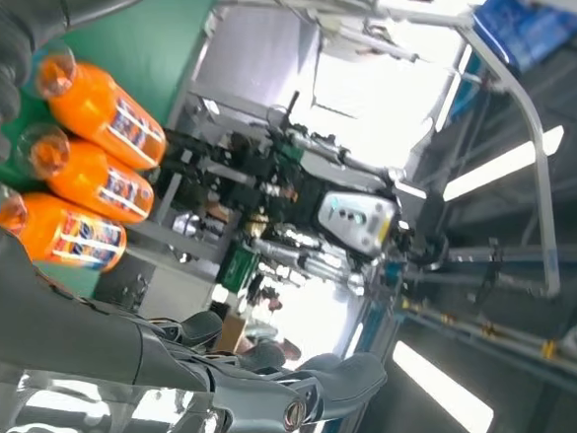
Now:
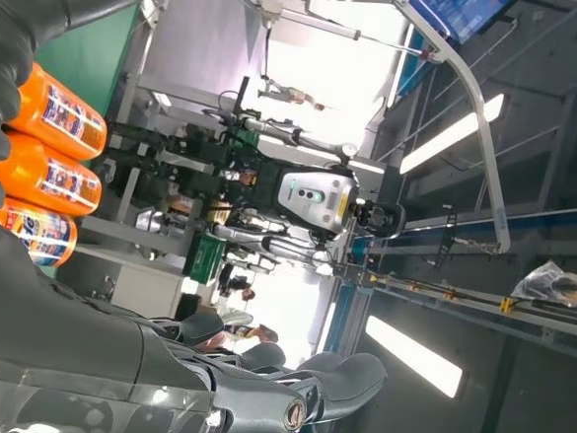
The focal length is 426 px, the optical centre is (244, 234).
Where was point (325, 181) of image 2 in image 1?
[368, 204]
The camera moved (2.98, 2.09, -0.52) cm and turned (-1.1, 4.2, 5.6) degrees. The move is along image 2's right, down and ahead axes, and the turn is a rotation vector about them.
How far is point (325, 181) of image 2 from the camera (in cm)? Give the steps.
In image 1: (368, 204)
Lens distortion: small
Without the rotation = (368, 204) rotated by (1.1, -4.2, -5.6) degrees = (331, 186)
Disparity in x = 331 - 325 = 6 px, too small to triangulate
Depth ~ 210.8 cm
